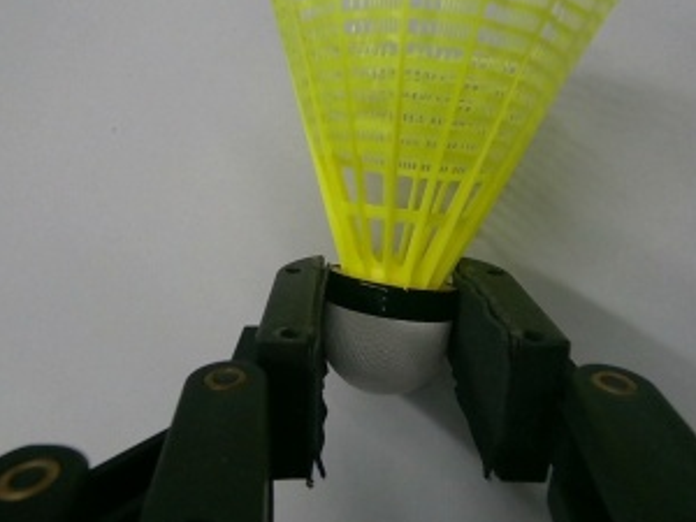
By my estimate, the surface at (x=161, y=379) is 13.6 cm from the camera.
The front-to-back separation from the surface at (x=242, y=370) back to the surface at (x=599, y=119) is 5.1 cm.
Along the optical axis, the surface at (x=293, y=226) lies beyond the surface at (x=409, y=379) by 4.8 cm.
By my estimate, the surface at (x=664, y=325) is 10.6 cm from the camera.
